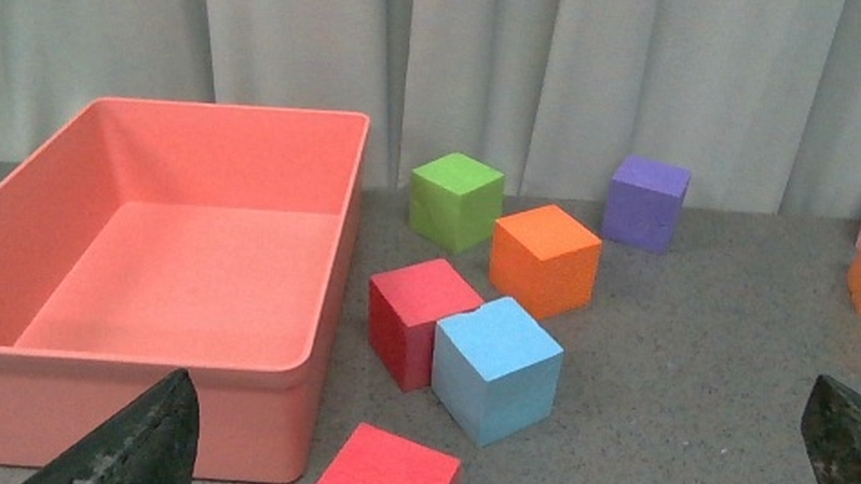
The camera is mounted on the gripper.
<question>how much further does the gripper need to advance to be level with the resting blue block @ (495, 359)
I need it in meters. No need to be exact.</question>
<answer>0.27 meters.</answer>
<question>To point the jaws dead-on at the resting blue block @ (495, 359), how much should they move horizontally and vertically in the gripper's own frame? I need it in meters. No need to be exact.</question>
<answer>Right: 0.03 meters, then down: 0.20 meters.</answer>
